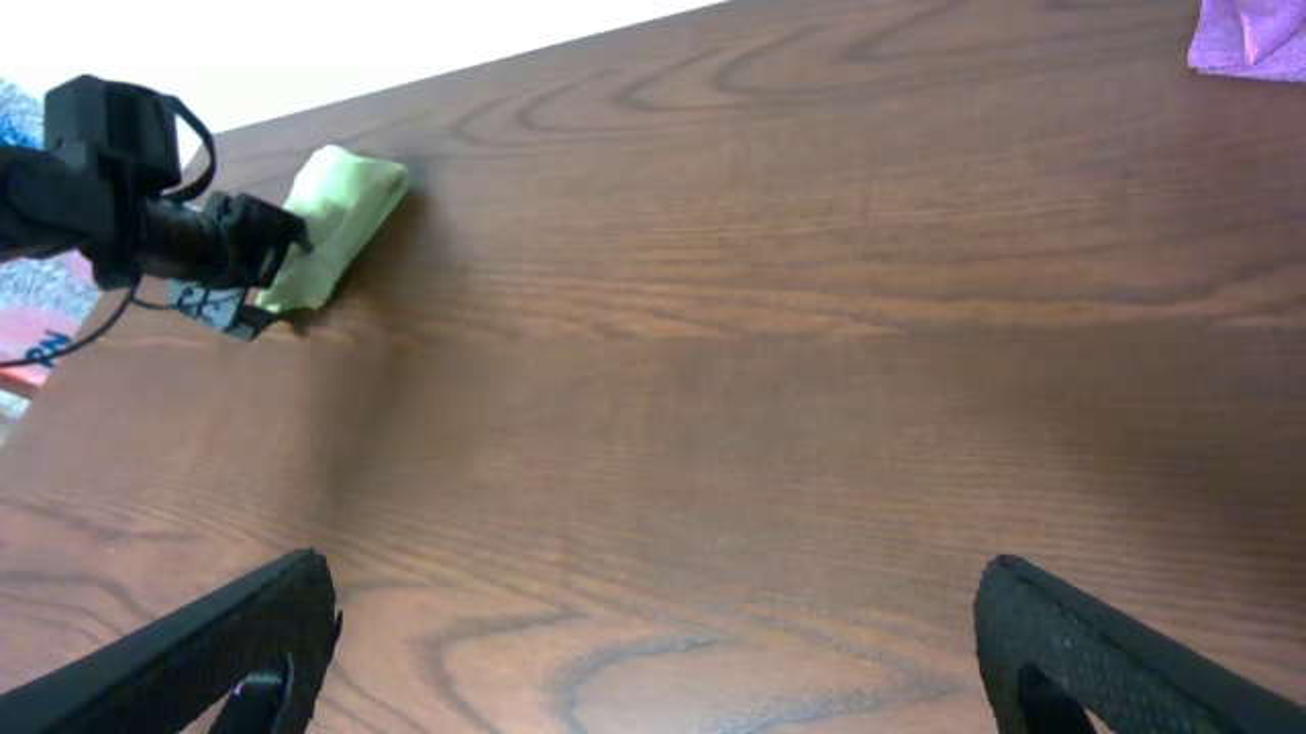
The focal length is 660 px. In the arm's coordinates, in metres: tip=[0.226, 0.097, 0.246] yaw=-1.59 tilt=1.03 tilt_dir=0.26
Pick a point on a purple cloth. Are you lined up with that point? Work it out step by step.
Purple cloth: pixel (1249, 41)
Going straight down, the gripper lands at: (885, 710)
Error right in the picture: about 0.236 m
Error up in the picture: about 0.306 m
Picture right, in the arm's axes = (cos(yaw), sin(yaw)) = (cos(-1.59), sin(-1.59)) = (-0.019, -1.000)
Picture up, in the arm's axes = (-sin(yaw), cos(yaw)) = (1.000, -0.019)
Move = error right * picture right + error up * picture up = 0.236 * (-0.019, -1.000) + 0.306 * (1.000, -0.019) = (0.302, -0.242) m
New position = tip + move = (0.226, 0.097) + (0.302, -0.242) = (0.528, -0.145) m
Length of the move = sqrt(0.302^2 + (-0.242)^2) = 0.387 m
Lined up (within 0.02 m)? 0.387 >= 0.02, so no
